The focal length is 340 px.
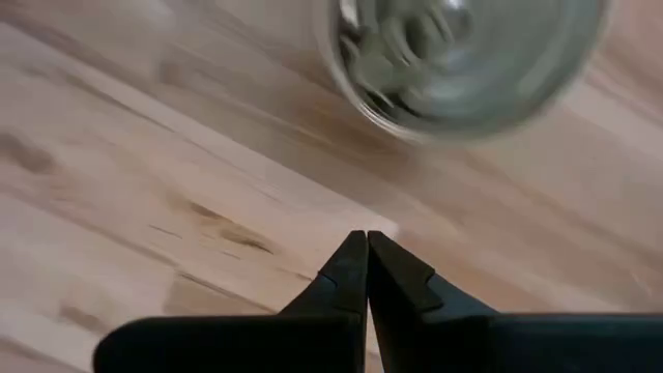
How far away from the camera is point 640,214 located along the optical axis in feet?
0.54

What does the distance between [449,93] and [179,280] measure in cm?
18.7

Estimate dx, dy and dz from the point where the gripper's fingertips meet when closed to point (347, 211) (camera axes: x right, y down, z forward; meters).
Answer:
(-0.005, -0.005, 0.069)

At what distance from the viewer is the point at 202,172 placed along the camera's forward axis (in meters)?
0.18

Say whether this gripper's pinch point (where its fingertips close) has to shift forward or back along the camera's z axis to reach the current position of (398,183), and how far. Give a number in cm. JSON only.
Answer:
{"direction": "forward", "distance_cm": 6.1}

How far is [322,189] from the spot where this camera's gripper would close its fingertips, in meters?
0.07

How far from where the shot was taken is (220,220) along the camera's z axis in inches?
7.39

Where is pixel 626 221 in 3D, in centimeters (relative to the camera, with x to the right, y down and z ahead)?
(14.4, 1.7, 16.6)

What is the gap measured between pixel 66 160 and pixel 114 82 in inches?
2.23

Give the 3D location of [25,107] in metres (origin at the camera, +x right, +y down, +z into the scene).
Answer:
(-0.163, -0.041, 0.174)

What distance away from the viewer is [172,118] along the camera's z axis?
0.552 feet

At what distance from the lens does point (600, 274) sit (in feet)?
0.58

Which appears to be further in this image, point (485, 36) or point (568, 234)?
point (568, 234)

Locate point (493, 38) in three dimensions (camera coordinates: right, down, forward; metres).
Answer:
(0.065, -0.062, 0.139)

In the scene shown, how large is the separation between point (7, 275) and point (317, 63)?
0.25 m

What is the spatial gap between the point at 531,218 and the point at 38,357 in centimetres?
34.7

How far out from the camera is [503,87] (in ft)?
0.46

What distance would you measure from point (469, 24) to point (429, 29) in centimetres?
1.7

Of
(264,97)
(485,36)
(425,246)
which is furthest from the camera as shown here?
(425,246)

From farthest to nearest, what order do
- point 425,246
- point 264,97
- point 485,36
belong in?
point 425,246 → point 264,97 → point 485,36

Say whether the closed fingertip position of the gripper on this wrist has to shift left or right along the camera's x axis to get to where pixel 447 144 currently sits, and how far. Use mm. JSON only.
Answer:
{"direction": "right", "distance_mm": 42}

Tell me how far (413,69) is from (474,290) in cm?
12.6

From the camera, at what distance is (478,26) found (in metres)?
0.14

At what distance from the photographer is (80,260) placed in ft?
0.68

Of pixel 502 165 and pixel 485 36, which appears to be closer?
pixel 485 36

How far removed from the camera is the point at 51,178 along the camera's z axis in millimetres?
188

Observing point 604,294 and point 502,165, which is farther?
point 604,294
